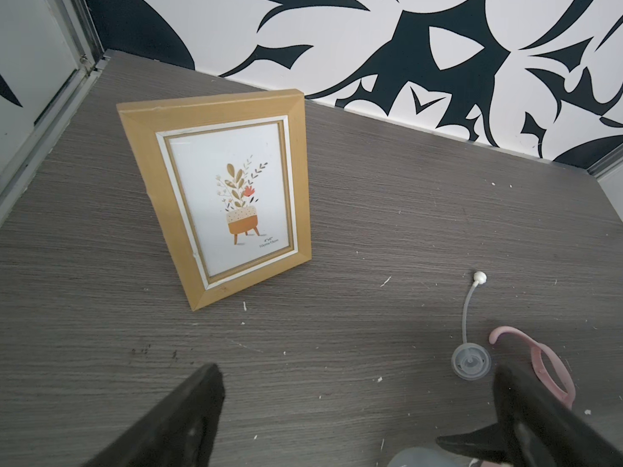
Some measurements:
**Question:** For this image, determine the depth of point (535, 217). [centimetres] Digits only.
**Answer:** 53.4

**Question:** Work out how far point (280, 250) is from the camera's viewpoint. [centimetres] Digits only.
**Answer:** 34.9

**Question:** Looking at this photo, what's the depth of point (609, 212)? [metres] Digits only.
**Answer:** 0.609

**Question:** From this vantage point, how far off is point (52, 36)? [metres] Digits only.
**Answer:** 0.460

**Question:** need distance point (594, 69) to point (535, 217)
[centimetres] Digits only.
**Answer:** 30.2

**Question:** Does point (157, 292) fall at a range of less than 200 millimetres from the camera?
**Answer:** no

